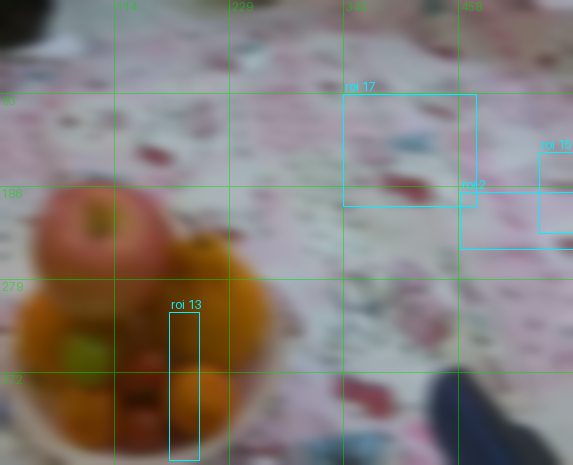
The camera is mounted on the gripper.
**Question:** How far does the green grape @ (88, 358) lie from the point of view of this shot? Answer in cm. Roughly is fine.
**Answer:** Around 28 centimeters

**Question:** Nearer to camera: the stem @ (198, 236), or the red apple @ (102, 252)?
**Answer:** The red apple

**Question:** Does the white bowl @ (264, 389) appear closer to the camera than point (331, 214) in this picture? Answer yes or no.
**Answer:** Yes

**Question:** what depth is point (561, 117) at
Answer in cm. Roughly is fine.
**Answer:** Around 58 centimeters

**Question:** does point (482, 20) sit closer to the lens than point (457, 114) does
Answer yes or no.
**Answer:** No

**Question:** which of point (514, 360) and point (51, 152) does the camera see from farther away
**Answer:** Point (51, 152)

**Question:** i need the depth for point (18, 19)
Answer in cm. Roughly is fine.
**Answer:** Around 74 centimeters

